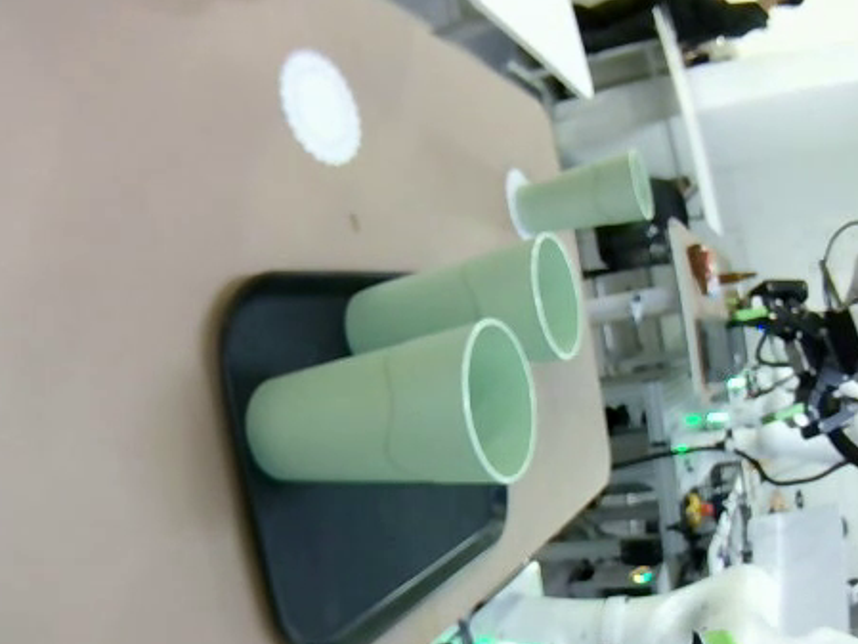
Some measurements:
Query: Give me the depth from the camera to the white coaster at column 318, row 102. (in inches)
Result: 20.1 inches
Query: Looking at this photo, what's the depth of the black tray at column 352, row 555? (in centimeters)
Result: 49.0 centimeters
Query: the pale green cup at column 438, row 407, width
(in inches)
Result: 2.8 inches
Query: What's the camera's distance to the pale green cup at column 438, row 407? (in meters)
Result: 0.331 meters
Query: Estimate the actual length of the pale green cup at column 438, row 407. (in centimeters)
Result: 17.2 centimeters
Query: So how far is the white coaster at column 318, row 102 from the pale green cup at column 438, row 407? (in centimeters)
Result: 31.9 centimeters
